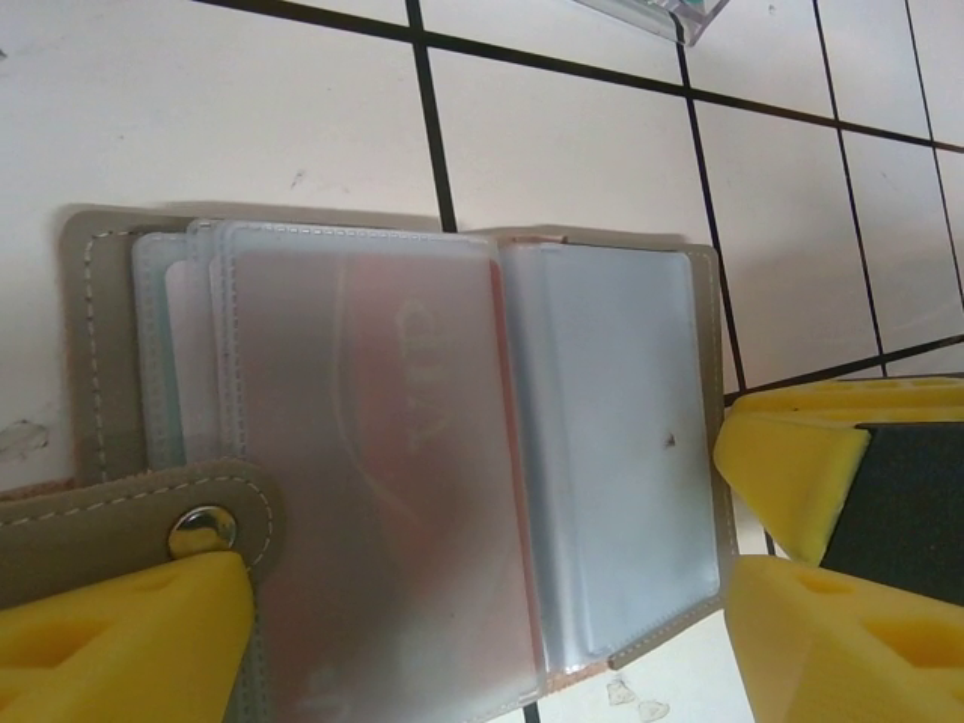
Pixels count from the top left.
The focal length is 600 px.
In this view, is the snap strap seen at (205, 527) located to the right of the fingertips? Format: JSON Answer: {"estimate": false}
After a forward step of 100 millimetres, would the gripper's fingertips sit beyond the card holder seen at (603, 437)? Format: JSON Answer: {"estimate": true}
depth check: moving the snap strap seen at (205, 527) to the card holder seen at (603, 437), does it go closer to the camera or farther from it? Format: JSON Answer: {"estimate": "farther"}
